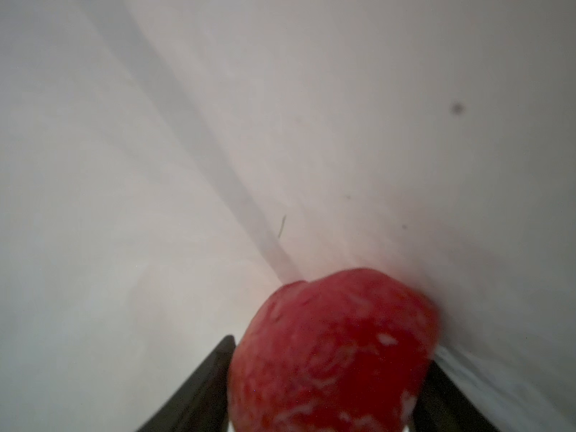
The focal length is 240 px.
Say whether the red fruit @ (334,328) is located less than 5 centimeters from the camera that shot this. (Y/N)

N

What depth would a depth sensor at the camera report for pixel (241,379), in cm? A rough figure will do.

7

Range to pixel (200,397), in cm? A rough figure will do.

7

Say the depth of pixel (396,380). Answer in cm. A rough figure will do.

6

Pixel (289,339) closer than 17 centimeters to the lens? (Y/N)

Y

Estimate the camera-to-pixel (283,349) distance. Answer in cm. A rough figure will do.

7

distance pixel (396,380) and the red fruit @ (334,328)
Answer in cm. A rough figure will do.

2

